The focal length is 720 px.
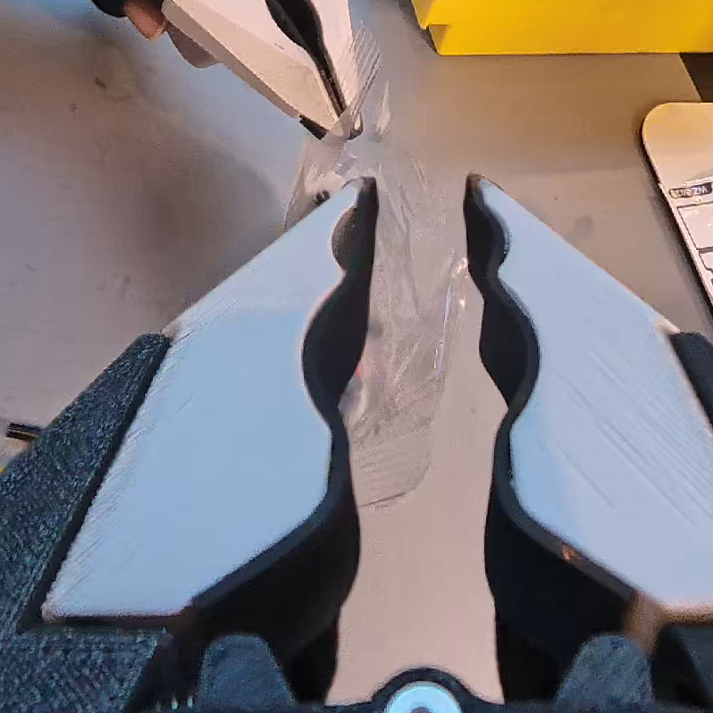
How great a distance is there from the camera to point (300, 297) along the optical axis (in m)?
0.102

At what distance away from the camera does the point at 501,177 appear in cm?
33.0

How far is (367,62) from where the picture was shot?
323 millimetres

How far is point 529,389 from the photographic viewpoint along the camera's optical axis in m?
0.093

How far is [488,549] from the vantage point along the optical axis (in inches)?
3.26

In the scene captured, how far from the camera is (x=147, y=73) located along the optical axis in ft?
1.021

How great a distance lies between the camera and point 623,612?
0.217 feet

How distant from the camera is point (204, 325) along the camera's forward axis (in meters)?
0.099

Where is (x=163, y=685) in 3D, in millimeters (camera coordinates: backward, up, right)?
(-66, -26, -15)

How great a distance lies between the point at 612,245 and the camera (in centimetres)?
33.0
